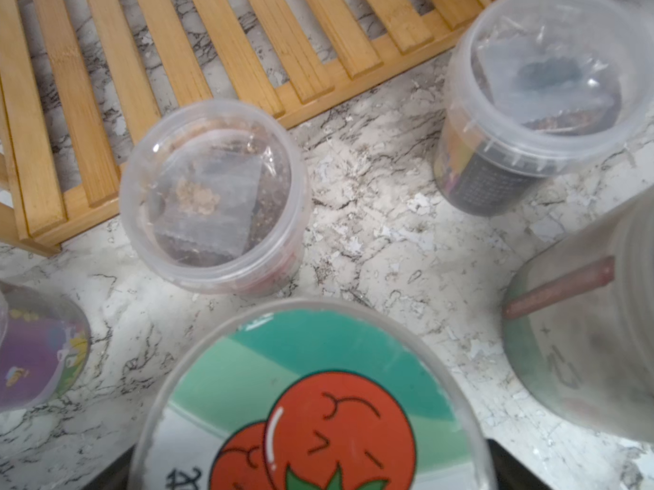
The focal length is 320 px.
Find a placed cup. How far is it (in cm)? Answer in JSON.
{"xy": [553, 70], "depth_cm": 12.2}
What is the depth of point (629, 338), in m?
0.084
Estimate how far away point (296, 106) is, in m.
0.177
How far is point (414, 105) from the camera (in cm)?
19.1
